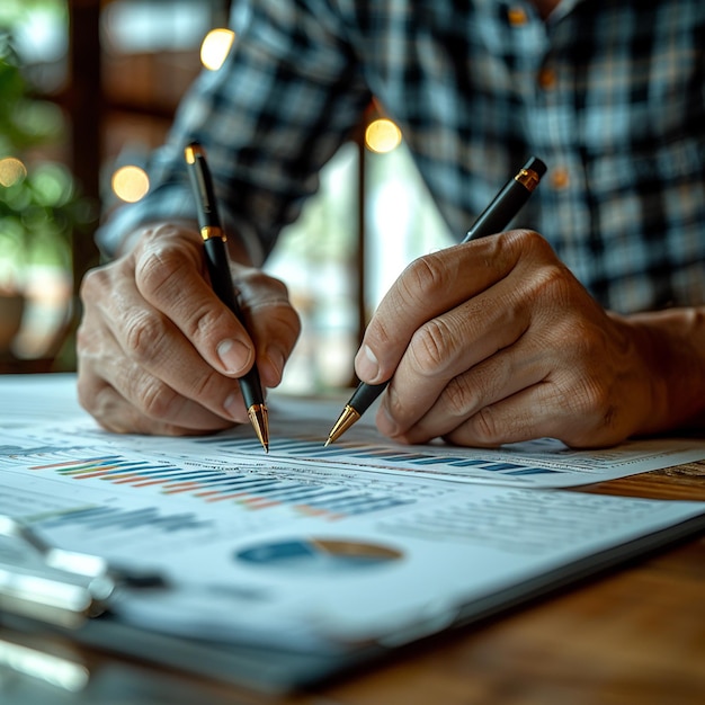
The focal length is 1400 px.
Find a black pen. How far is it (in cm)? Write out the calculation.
Pixel: (222, 277)
Endpoints: (190, 144), (267, 451)
Size in pixels = √((267 - 190)² + (451 - 144)²) = 317 px
True size ≈ 13.3 cm
Depth = focal length × true size / size in pixels = 1400 × 13.3 / 317 = 58.7 cm
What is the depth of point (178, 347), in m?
0.567
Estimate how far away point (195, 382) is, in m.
0.563
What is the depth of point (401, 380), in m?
0.536
